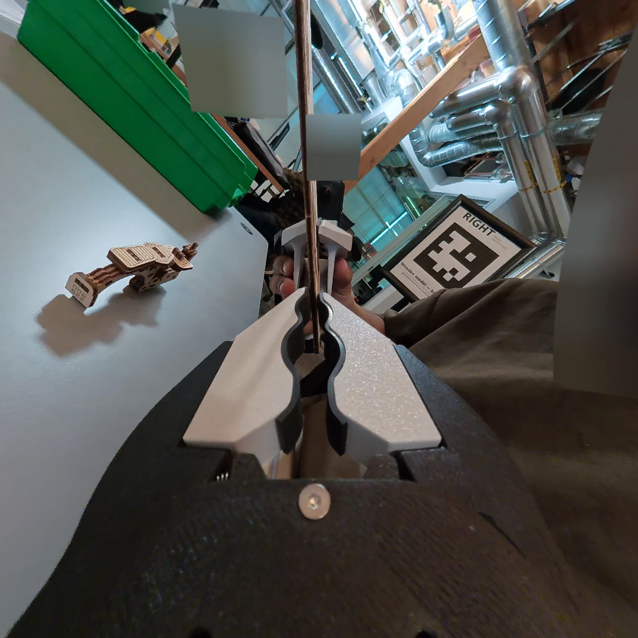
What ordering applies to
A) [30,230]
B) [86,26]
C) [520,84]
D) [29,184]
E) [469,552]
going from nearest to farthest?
[469,552], [30,230], [29,184], [86,26], [520,84]

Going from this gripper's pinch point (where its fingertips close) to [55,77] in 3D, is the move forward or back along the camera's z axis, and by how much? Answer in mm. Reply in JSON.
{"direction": "forward", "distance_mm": 179}

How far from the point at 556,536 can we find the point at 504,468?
0.196 metres

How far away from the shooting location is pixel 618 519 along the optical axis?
16.5 centimetres

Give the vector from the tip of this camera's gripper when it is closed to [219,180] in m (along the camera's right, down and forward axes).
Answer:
(-0.149, -0.194, 0.249)

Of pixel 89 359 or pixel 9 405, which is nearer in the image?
pixel 9 405

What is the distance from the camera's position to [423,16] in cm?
283.9

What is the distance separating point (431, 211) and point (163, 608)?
4306 millimetres

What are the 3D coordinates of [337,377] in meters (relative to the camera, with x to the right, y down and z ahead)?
(0.006, 0.018, 0.082)

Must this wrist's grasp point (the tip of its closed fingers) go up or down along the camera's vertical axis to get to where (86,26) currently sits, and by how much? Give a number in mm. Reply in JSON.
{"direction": "up", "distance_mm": 327}

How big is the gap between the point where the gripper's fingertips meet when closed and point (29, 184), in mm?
216

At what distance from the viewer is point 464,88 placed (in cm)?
236.4

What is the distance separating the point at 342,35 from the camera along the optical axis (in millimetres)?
3897

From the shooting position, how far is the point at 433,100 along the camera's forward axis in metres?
2.473

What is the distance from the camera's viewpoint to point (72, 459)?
10.7 centimetres

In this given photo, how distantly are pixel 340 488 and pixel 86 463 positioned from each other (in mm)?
117

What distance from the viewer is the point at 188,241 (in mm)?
322

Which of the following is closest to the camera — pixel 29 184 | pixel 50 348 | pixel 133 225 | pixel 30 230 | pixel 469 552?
pixel 469 552

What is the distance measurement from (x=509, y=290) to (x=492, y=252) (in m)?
0.430

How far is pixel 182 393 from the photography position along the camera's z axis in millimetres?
76

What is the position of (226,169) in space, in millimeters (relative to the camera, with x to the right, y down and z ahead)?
(-137, -220, 395)

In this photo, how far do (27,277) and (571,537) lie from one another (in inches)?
13.97

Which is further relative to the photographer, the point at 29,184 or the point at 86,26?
the point at 86,26

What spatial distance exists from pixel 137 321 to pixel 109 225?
107 mm

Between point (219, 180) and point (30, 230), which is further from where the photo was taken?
point (219, 180)

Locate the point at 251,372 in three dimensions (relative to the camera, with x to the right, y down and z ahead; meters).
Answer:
(-0.021, 0.017, 0.083)

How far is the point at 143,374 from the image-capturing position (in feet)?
0.511
